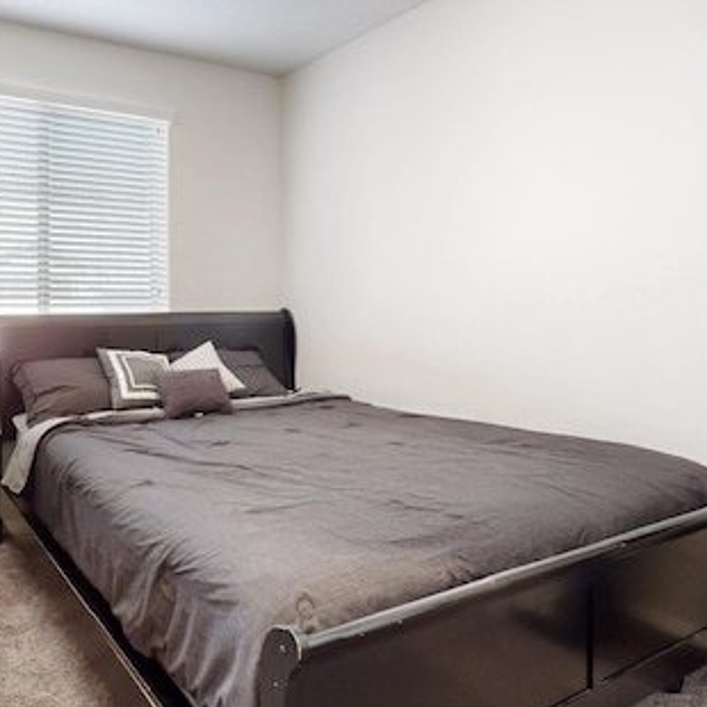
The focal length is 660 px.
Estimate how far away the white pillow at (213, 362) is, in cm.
350.6
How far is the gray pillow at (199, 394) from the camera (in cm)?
312.9
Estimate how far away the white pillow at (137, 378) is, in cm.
324.9
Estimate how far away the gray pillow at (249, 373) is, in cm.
372.8
